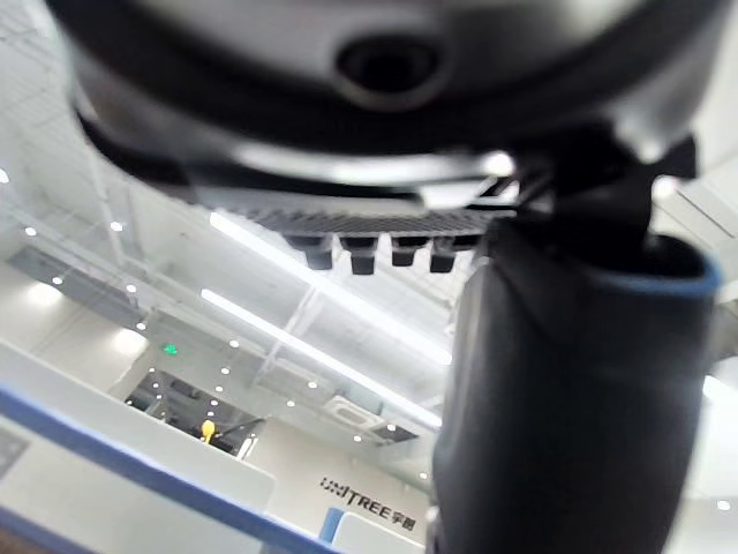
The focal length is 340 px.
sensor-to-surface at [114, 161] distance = 2.1 inches
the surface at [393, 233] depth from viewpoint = 3.0 inches
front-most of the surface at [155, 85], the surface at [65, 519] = The surface at [155, 85]
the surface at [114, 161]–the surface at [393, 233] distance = 2.0 inches
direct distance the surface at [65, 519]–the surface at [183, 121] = 7.4 inches
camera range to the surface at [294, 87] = 1.8 inches
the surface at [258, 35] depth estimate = 1.6 inches
